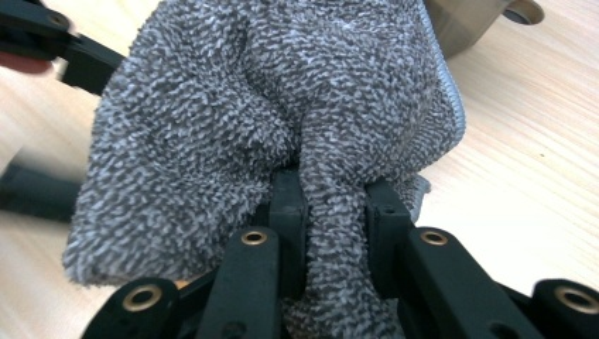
<question>What is the distance between the camera and the grey cloth at x=283, y=106? Report lengths in mm.</question>
<answer>88</answer>
<question>What is the Euclidean distance between the grey cloth at x=283, y=106 and point x=588, y=235? Report lengths in mm.</question>
<answer>245</answer>
<question>Estimate the real-world distance between point x=204, y=57 and point x=526, y=151. Report lengths in mm.</question>
<answer>254</answer>
<question>Is point x=26, y=319 less than 300 mm from the camera? (Y/N)</question>
<answer>Y</answer>
<question>Is point x=588, y=235 farther from the camera than point x=204, y=57, or is it the other way around?</question>
<answer>point x=588, y=235</answer>
<question>Tell me: point x=526, y=151 or point x=81, y=79, which is nearer the camera?</question>
<answer>point x=81, y=79</answer>
<question>please estimate depth for point x=219, y=36
Report lengths in mm.</question>
<answer>88</answer>
